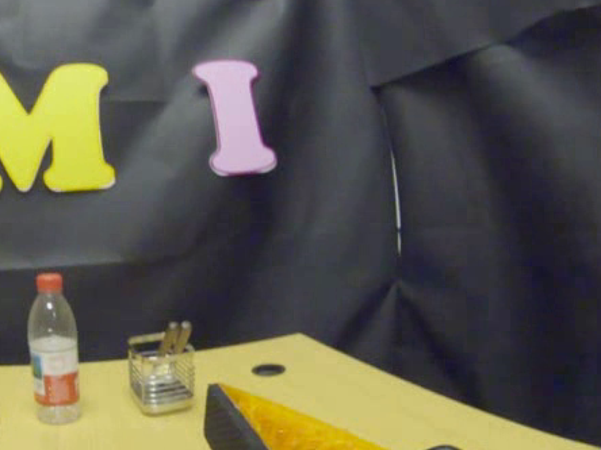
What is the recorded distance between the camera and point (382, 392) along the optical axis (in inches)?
22.32

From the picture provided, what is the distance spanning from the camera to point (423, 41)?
981mm

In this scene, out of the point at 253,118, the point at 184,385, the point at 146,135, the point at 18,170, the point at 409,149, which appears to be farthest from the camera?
the point at 409,149

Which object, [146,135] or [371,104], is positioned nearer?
[146,135]

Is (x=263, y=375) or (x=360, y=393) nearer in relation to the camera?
(x=360, y=393)

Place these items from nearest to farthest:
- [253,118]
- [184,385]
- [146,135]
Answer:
[184,385], [146,135], [253,118]

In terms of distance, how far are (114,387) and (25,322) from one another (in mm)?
324

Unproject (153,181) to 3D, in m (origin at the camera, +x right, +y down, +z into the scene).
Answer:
(-0.314, -0.107, 0.895)

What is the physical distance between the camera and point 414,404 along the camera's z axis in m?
0.517

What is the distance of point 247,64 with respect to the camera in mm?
1008

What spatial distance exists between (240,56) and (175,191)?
425mm

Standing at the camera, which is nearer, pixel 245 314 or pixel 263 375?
pixel 263 375

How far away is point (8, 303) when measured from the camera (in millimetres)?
721

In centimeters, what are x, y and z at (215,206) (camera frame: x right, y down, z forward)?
(-19.1, -4.9, 97.1)

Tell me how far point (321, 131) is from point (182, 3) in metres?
0.507

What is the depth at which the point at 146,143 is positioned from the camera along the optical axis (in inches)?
35.06

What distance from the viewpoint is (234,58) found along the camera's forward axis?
0.995 m

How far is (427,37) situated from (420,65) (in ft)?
0.282

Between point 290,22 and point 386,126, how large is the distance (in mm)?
406

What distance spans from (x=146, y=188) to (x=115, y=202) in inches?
3.00

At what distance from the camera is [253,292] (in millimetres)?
1030

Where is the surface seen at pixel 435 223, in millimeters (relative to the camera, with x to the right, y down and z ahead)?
(351, 2, 1070)

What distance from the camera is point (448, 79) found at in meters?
0.959
